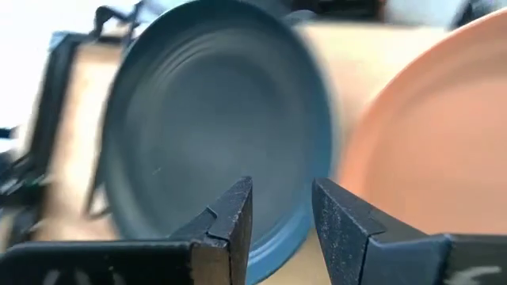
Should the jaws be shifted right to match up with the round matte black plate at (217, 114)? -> No.
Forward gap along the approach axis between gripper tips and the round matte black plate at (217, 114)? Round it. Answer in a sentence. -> Measured along the approach axis, the fingertips are short of the round matte black plate at (217, 114) by 0.11 metres.
